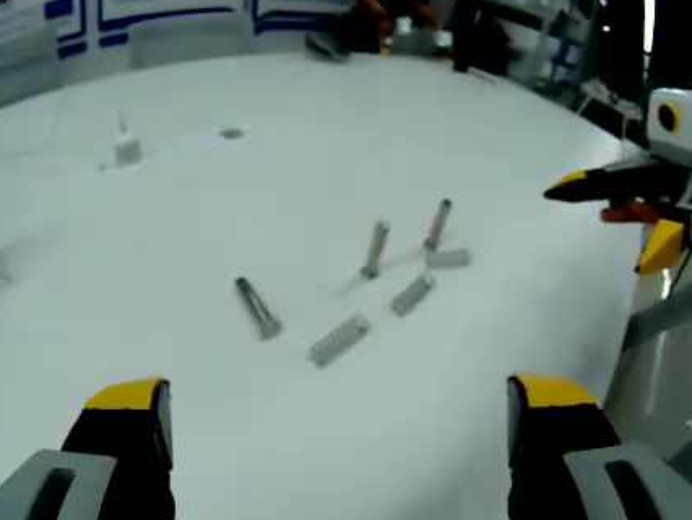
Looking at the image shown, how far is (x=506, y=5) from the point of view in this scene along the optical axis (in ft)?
5.692

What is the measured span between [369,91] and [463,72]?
849 millimetres

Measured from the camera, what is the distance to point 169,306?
0.255 meters

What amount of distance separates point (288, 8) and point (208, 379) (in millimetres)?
2449

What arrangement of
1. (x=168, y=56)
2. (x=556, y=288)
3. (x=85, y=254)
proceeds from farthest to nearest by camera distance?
(x=168, y=56) > (x=556, y=288) > (x=85, y=254)

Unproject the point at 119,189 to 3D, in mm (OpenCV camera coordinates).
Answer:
(-276, -80, 348)

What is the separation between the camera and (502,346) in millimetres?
280

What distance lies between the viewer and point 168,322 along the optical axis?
24.4 centimetres

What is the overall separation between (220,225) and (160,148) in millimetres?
209

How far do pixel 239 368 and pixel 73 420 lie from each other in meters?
0.135

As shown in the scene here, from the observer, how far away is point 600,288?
36.0 centimetres

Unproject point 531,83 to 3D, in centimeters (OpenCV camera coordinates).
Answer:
(129.8, -116.6, 188.9)

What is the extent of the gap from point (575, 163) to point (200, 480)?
3.057 ft

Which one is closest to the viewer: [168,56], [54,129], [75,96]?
[54,129]

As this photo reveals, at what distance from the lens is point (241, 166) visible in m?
0.425

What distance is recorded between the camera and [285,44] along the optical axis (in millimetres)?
2063

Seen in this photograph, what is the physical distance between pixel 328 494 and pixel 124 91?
83.5 cm

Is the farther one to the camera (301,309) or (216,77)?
(216,77)

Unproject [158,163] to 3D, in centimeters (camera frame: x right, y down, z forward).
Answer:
(-25.2, -12.5, 40.0)

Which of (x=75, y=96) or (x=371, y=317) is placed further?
(x=75, y=96)

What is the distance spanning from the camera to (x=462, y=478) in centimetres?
19.2

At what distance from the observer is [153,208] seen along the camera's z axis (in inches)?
13.21

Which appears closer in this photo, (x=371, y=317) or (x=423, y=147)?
(x=371, y=317)
